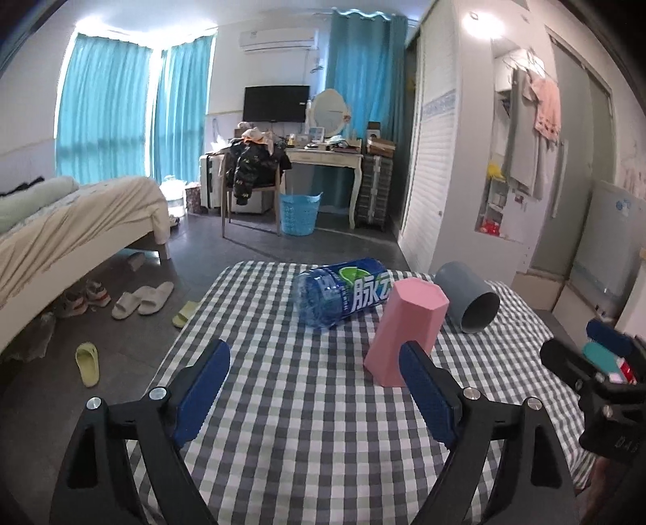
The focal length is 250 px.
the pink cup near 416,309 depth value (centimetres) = 18.8
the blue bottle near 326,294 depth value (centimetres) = 26.5
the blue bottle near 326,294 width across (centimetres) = 6.1
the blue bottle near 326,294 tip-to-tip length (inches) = 4.9
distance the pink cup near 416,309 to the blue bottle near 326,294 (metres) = 0.104
